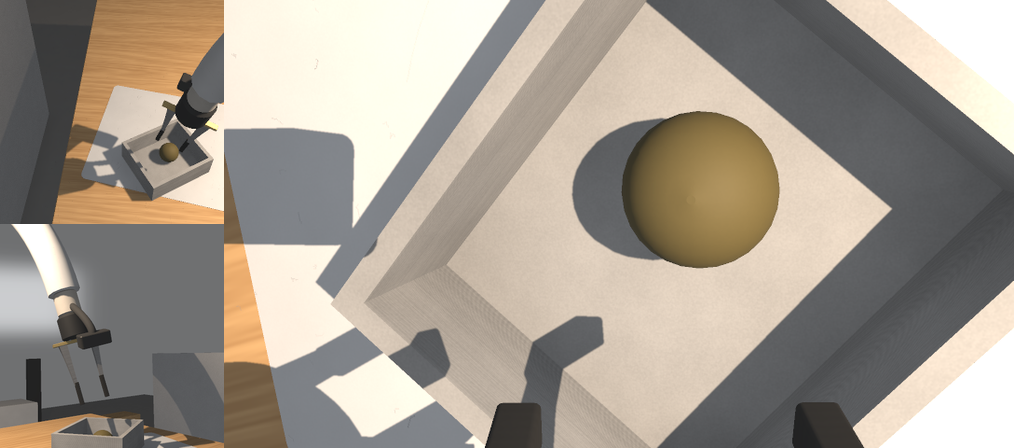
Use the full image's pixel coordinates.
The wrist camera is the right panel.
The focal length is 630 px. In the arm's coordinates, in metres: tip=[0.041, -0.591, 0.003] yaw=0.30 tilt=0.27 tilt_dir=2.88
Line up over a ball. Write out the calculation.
Ball: pixel (700, 190)
Going straight down, the gripper lands at: (708, 286)
Offset right in the picture ≈ 0.000 m
Offset up in the picture ≈ 0.035 m
Picture right, in the arm's axes = (cos(yaw), sin(yaw)) = (cos(0.30), sin(0.30)) = (0.955, 0.296)
Picture up, in the arm's axes = (-sin(yaw), cos(yaw)) = (-0.296, 0.955)
Move = offset right × picture right + offset up × picture up = 0.000 × (0.955, 0.296) + 0.035 × (-0.296, 0.955) = (-0.010, 0.033) m
Target = tip + move = (0.041, -0.591) + (-0.010, 0.033) = (0.031, -0.558) m
Distance to move = √((-0.010)² + 0.033²) = 0.034 m
Lined up before moving (within 0.02 m)? 0.034 ≥ 0.02, so no
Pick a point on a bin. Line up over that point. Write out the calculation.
Bin: pixel (749, 335)
Going straight down, the gripper lands at: (708, 286)
Offset right in the picture ≈ 0.013 m
Offset up in the picture ≈ -0.016 m
Picture right, in the arm's axes = (cos(yaw), sin(yaw)) = (cos(0.30), sin(0.30)) = (0.955, 0.296)
Picture up, in the arm's axes = (-sin(yaw), cos(yaw)) = (-0.296, 0.955)
Move = offset right × picture right + offset up × picture up = 0.013 × (0.955, 0.296) + (-0.016) × (-0.296, 0.955) = (0.017, -0.011) m
Target = tip + move = (0.041, -0.591) + (0.017, -0.011) = (0.058, -0.602) m
Distance to move = √(0.017² + (-0.011)²) = 0.02025 m
Lined up before moving (within 0.02 m)? 0.02025 ≥ 0.02, so no
